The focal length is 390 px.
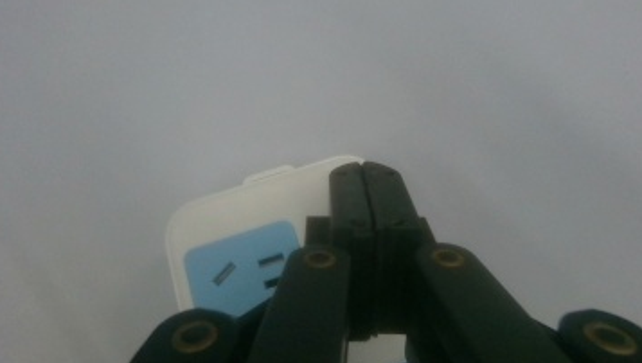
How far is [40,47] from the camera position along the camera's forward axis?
0.171 meters

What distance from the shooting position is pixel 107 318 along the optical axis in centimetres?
14.4

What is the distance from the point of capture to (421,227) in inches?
3.28

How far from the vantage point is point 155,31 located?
0.569 feet

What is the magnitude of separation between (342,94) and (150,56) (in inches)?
3.39

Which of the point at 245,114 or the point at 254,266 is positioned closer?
the point at 254,266

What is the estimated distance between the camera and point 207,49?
172mm

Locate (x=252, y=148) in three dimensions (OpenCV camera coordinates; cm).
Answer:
(-2.8, -1.4, 16.1)

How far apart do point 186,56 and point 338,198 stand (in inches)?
4.61

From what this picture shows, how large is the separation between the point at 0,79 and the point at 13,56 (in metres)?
0.012

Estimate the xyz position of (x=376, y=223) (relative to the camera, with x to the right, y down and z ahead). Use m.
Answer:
(0.012, 0.009, 0.081)

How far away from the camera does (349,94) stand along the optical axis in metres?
0.167

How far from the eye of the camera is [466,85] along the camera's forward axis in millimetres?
169

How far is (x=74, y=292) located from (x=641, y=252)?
0.715ft

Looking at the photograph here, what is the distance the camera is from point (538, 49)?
174 millimetres

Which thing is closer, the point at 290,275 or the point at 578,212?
the point at 290,275

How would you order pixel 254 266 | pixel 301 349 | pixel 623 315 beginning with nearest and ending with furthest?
pixel 301 349, pixel 254 266, pixel 623 315

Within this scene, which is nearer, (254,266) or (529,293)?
(254,266)

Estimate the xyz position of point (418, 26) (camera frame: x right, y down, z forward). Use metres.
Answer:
(0.045, -0.071, 0.176)

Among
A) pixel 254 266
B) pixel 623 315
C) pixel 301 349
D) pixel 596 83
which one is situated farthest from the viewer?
pixel 596 83

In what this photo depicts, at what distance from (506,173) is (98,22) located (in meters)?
0.190

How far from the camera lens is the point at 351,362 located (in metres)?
0.110

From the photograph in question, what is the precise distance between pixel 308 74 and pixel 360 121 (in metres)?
0.031
